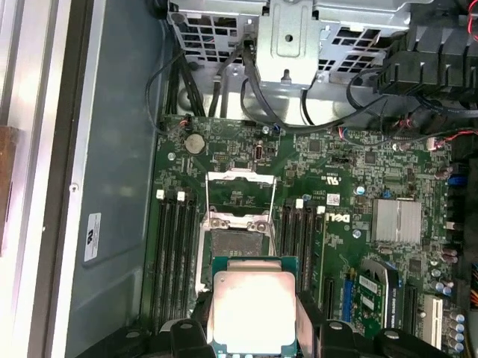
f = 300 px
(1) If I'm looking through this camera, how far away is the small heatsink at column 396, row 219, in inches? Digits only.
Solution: 11.4
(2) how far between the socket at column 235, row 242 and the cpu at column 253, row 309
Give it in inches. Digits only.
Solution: 5.7
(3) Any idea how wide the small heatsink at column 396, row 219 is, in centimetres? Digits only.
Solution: 4.8
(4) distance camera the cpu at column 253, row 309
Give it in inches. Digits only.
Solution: 6.0
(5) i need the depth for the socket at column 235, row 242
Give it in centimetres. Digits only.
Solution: 29.5
